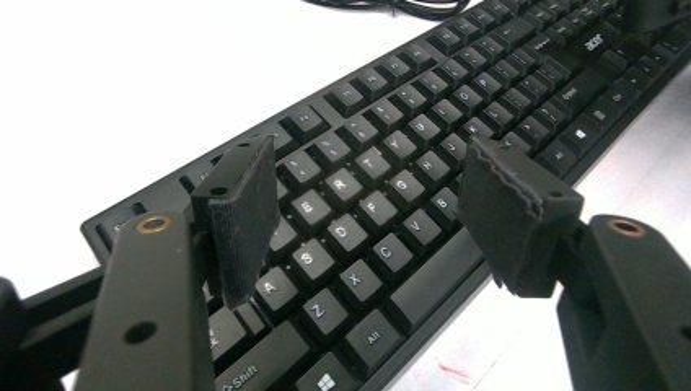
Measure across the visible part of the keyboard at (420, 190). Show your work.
Actual span ≈ 13.3 cm
Opposite edges: (354, 72), (477, 290)
Apparent span = √((477 − 354)² + (290 − 72)²) = 250 px
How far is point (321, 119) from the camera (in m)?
0.186
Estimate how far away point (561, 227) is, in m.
0.077
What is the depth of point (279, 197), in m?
0.157
